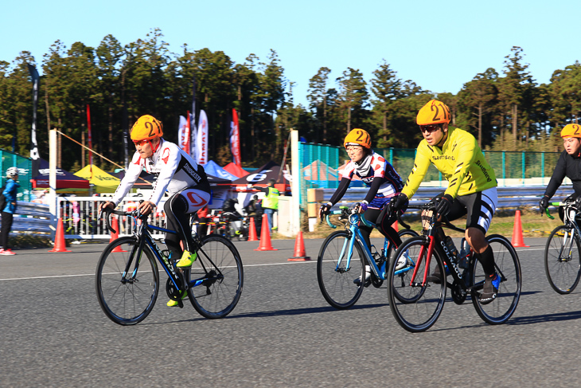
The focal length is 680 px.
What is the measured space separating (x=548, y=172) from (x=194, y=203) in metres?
22.7

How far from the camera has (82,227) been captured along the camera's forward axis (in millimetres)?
18125

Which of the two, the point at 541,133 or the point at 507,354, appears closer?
the point at 507,354

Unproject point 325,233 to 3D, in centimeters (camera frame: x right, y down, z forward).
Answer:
(100, 115, 1958)

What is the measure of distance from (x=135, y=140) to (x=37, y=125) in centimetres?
6184

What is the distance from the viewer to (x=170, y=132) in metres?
73.1

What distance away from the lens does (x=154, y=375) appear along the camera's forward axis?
448 cm

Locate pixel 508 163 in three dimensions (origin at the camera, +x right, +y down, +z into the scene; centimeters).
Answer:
(819, -113, 2531)

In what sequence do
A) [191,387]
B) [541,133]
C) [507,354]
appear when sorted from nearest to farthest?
[191,387] → [507,354] → [541,133]

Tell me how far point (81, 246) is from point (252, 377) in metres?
13.7

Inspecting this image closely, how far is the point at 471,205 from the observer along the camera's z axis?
610 cm

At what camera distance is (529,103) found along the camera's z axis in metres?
74.6

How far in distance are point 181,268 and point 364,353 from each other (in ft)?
6.80

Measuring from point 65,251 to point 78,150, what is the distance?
54101mm

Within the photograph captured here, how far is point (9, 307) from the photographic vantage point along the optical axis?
7.31 meters

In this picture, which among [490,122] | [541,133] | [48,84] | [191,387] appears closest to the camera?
[191,387]

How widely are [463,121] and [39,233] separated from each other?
67581 mm

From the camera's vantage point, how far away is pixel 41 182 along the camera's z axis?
3022cm

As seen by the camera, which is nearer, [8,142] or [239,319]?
[239,319]

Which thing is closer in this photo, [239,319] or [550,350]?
[550,350]

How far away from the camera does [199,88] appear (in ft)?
241

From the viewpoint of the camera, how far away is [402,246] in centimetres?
558

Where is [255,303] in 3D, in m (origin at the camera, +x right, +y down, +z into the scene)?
(-0.39, 1.22, 7.52)
